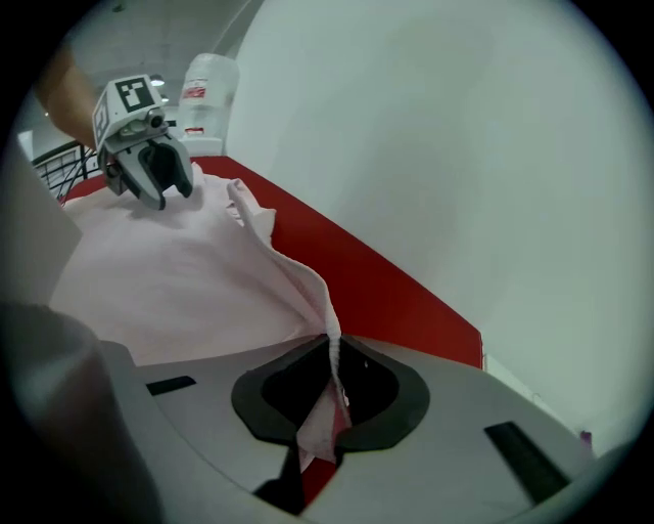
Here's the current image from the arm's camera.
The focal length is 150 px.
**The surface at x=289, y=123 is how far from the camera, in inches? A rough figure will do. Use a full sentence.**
Seen from the camera, the surface at x=289, y=123 lies at a depth of 13 inches.

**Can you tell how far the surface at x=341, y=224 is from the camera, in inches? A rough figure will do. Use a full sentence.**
From where the picture was taken, the surface at x=341, y=224 is about 13 inches away.

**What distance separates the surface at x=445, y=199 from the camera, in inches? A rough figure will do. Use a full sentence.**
From the lens, the surface at x=445, y=199 is about 8 inches away.

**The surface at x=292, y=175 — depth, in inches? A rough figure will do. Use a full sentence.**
The camera is separated from the surface at x=292, y=175 by 15 inches.

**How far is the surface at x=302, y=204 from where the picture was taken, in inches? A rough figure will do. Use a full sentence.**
From the lens, the surface at x=302, y=204 is about 14 inches away.

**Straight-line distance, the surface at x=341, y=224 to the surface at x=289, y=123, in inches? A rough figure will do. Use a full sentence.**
Taking depth into account, the surface at x=341, y=224 and the surface at x=289, y=123 are 13 inches apart.

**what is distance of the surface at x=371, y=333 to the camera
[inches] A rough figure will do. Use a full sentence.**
The estimated depth of the surface at x=371, y=333 from the camera is 6 inches.

